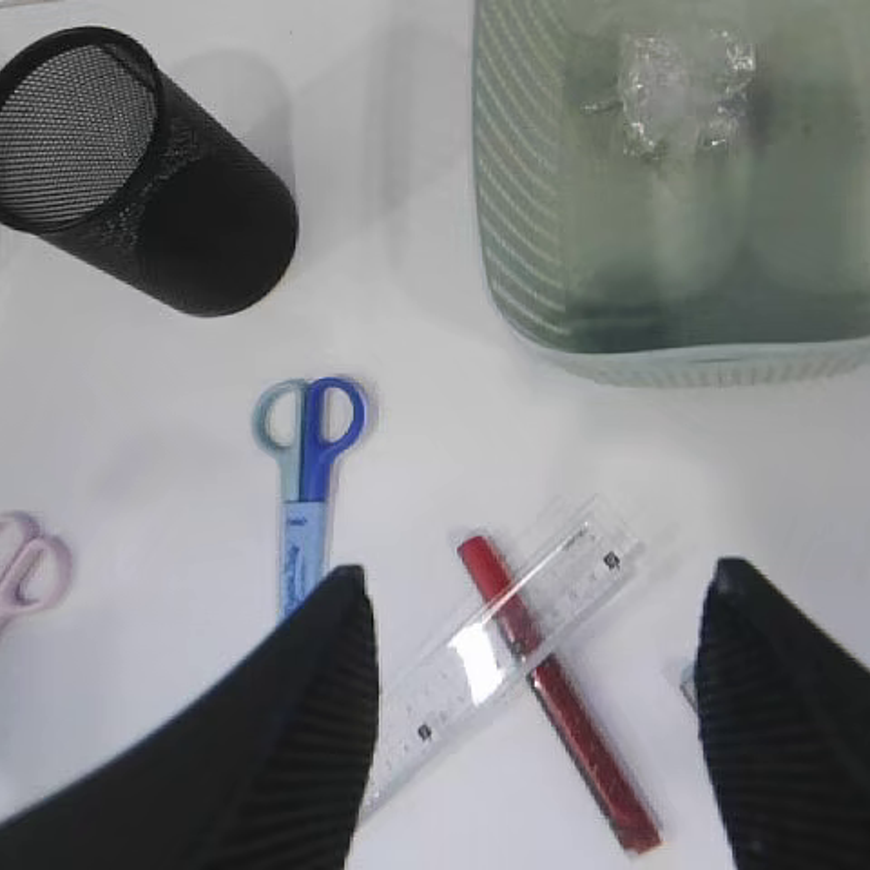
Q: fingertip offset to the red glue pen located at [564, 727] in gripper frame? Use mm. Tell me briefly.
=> About 14 mm right, 171 mm down and 148 mm forward.
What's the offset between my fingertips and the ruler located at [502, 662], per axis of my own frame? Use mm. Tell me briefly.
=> 9 mm left, 157 mm down and 167 mm forward.
